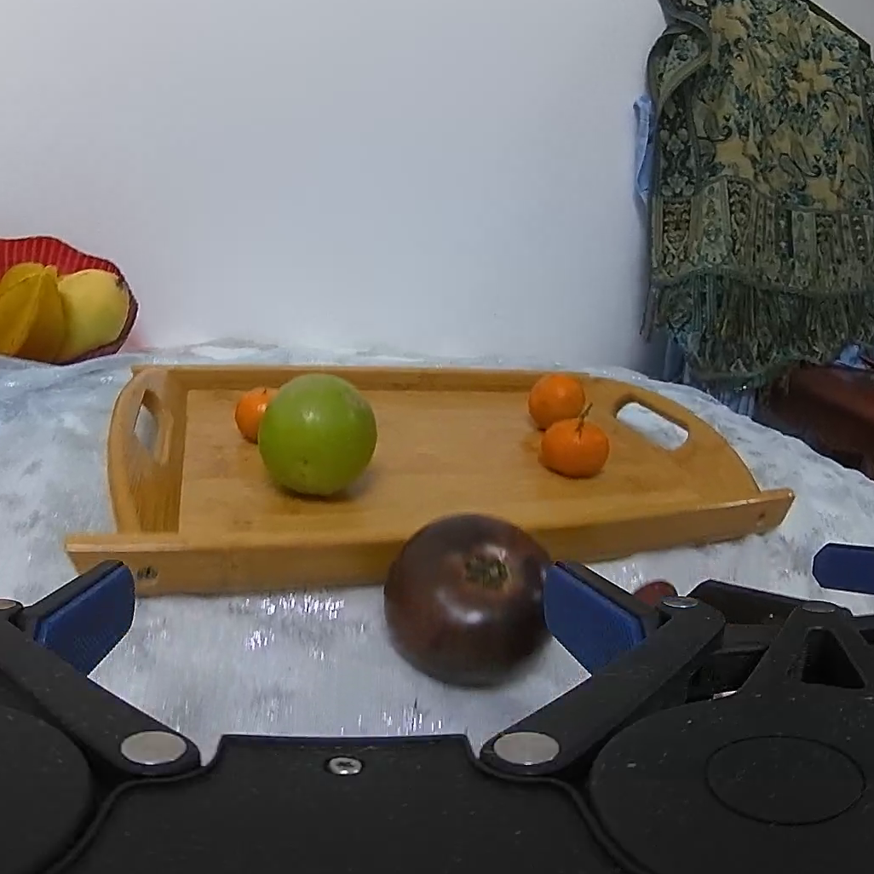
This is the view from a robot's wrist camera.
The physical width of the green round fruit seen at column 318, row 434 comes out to 5.8 centimeters.
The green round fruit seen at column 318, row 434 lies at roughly 29.5 centimeters from the camera.
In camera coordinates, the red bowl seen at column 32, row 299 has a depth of 47.2 centimeters.
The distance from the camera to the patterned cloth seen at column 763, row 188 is 73.7 centimeters.
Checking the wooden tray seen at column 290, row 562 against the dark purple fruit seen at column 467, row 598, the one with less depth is the dark purple fruit.
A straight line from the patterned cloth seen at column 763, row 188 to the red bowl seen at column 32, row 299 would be 93.4 centimeters long.
